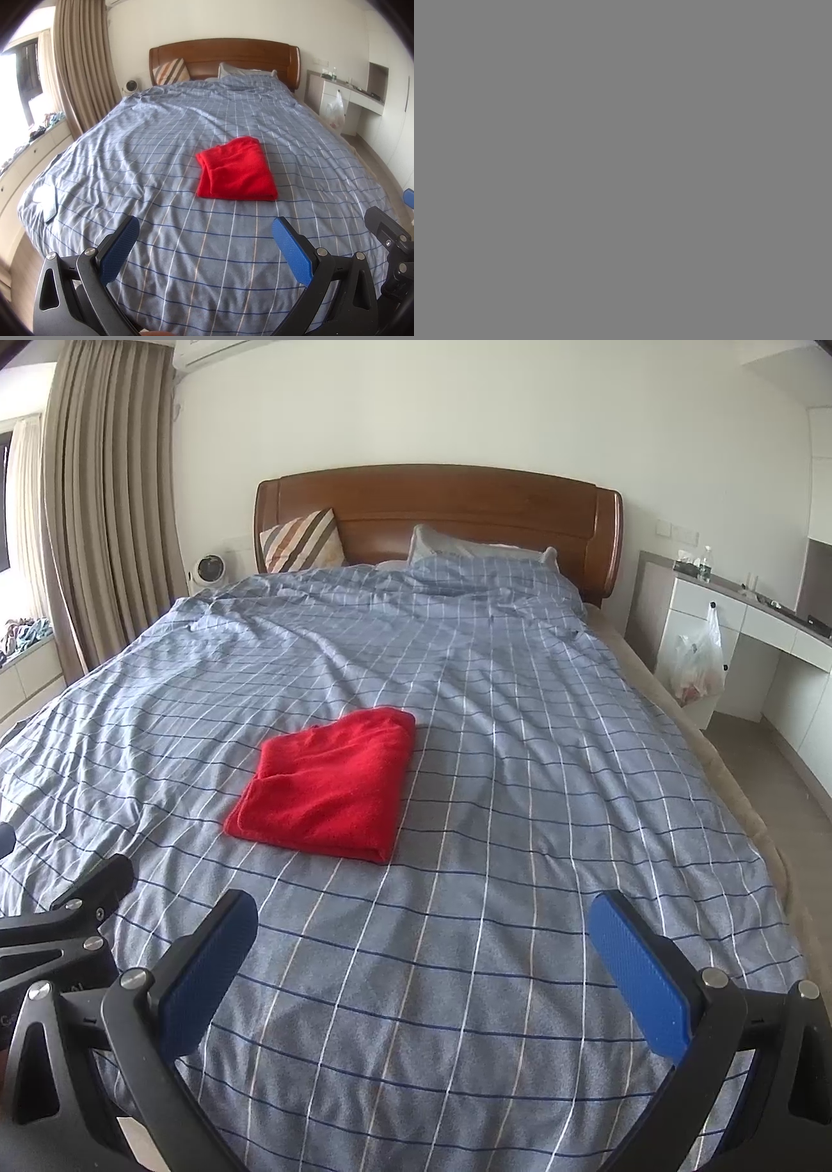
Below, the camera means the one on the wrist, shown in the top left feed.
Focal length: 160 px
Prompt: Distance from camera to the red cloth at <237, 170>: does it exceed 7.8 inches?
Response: Yes

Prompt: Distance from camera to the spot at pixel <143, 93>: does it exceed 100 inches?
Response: No

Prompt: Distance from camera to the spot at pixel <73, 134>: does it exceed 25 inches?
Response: Yes

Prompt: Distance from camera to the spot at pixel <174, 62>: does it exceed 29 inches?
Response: Yes

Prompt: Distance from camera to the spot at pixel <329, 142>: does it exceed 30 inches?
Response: No

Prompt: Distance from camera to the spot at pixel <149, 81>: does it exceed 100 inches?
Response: No

